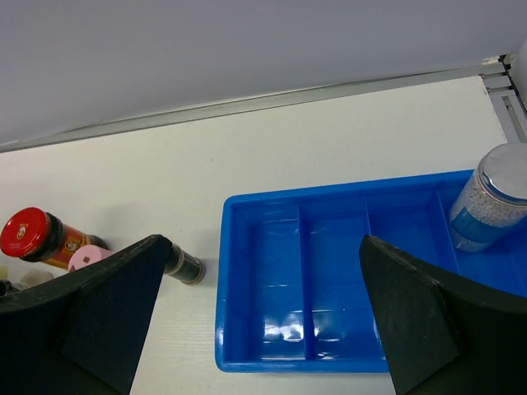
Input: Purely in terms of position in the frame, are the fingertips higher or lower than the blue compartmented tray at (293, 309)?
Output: Higher
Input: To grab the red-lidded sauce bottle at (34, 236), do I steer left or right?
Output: Left
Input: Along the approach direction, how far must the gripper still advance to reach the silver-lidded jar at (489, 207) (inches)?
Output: Roughly 4.1 inches
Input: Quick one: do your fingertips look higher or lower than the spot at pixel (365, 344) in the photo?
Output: Higher
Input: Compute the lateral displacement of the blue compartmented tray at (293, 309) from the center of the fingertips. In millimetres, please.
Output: Right 41 millimetres
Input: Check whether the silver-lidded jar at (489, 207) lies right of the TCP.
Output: Yes
